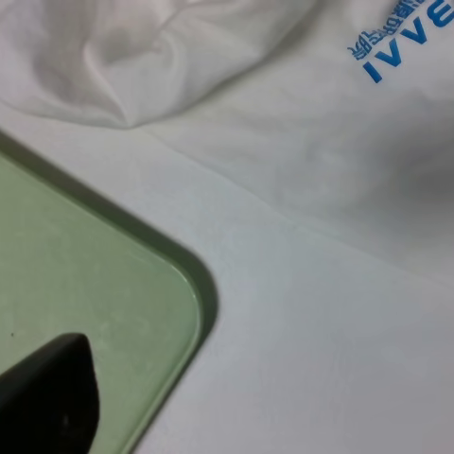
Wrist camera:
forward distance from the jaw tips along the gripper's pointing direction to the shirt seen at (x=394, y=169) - 17.7cm
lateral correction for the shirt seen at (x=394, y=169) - Right
